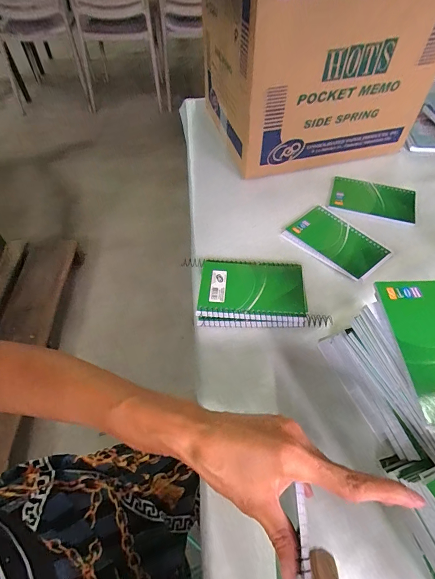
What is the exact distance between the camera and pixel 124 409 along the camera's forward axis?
0.264 m

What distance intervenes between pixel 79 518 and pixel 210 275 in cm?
33.9

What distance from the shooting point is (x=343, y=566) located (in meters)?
0.276

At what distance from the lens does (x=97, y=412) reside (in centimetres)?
27.3

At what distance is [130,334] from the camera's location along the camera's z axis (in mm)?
1429

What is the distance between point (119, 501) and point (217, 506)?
0.202 metres

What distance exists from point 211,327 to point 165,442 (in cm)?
17.3

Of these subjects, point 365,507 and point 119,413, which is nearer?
point 119,413

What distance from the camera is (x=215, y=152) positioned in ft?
2.260

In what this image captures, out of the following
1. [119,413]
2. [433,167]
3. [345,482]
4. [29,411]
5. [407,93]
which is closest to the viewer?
[345,482]

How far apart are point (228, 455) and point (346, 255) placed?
1.119 ft

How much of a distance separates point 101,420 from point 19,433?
3.621ft

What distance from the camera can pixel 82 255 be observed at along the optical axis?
63.91 inches

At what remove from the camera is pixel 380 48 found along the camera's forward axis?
1.505 feet

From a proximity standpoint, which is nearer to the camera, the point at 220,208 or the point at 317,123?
the point at 317,123

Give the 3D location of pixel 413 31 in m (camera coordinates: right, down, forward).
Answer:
(0.267, -0.351, 0.453)

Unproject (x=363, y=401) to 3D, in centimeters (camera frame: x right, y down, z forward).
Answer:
(15.5, 11.9, 35.2)

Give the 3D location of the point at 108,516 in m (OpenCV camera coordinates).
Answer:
(-0.137, 0.284, 0.416)

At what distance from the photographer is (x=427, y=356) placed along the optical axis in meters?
0.274

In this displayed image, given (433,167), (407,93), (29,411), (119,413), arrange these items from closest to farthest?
(119,413) → (29,411) → (407,93) → (433,167)

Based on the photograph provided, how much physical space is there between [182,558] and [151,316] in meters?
1.085

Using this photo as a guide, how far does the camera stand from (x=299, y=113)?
0.504 meters

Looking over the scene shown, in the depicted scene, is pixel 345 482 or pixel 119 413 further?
pixel 119 413
